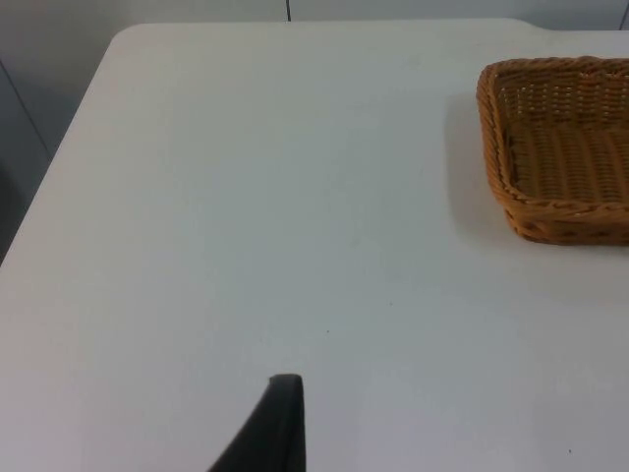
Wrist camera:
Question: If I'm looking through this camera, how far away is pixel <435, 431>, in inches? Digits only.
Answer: 16.1

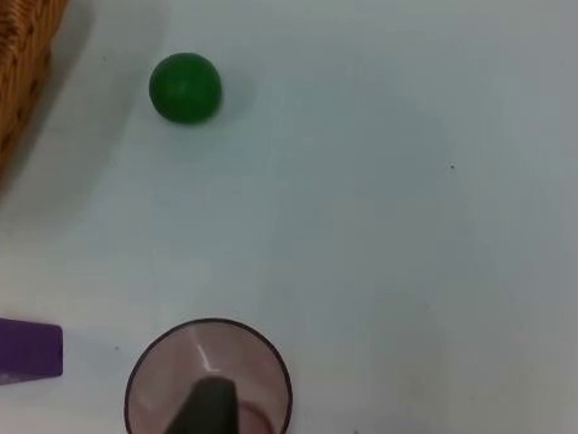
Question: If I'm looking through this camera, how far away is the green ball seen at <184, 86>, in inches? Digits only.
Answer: 18.5

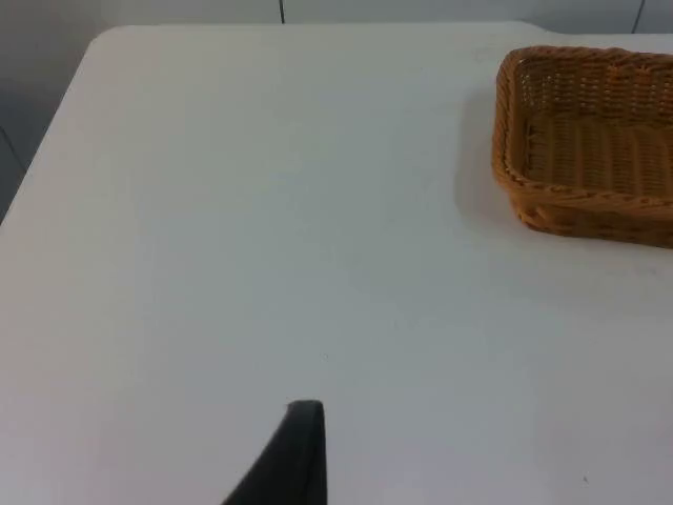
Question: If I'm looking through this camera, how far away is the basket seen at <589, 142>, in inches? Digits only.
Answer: 23.5

